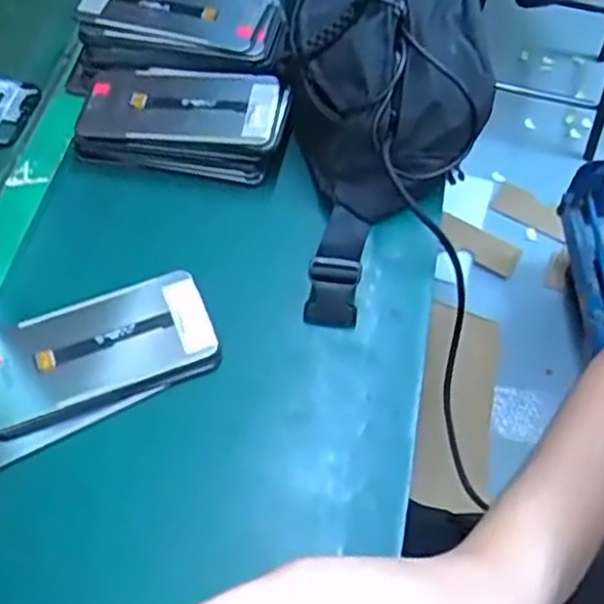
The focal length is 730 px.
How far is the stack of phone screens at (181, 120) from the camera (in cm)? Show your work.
Edges: (83, 105), (284, 138)
True size ~ 16.2 cm
Size in pixels = sqrt((284 - 83)**2 + (138 - 105)**2) = 204 px
Depth = focal length * true size / size in pixels = 730 * 16.2 / 204 = 58.0 cm
